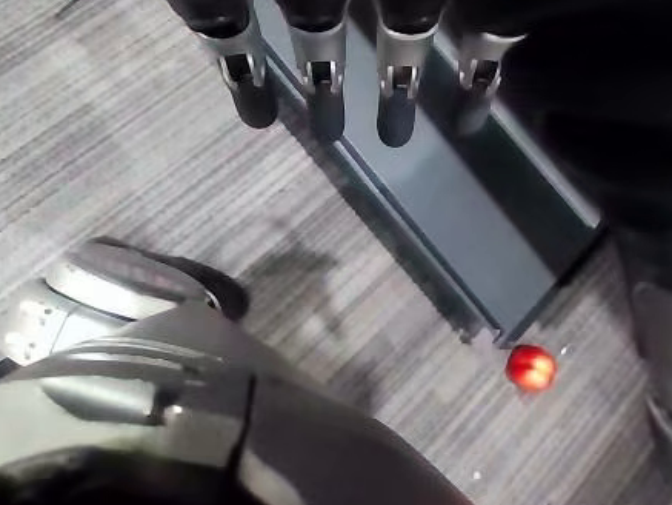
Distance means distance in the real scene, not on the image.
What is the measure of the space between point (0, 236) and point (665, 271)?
654mm

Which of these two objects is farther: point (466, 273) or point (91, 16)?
point (91, 16)

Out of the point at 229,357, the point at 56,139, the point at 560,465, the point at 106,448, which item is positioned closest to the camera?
the point at 106,448

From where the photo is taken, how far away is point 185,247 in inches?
23.51

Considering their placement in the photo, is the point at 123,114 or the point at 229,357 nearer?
the point at 229,357

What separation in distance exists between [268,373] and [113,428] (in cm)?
5.5

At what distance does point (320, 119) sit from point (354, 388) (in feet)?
1.654

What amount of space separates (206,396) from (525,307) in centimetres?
43.4

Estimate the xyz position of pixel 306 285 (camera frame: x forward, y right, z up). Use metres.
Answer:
(0.619, -0.037, -0.043)

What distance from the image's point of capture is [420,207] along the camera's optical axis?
496 millimetres

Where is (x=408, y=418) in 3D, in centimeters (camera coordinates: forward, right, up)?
(62.8, 9.9, -22.3)

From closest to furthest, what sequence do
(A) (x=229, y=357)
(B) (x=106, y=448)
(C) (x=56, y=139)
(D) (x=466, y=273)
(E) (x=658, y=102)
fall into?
(E) (x=658, y=102), (B) (x=106, y=448), (A) (x=229, y=357), (D) (x=466, y=273), (C) (x=56, y=139)

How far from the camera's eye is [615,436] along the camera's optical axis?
68.7cm

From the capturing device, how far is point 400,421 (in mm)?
625

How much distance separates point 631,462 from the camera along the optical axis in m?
0.690

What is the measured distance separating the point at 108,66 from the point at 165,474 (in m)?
0.604

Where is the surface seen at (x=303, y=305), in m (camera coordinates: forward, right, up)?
(0.616, -0.040, -0.069)

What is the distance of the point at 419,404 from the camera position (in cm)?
63.1

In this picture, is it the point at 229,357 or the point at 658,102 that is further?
the point at 229,357

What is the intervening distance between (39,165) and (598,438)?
0.842m

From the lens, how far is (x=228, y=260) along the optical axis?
604 mm

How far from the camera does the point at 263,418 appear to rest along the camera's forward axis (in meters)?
0.153

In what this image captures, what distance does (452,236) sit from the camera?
1.637 feet
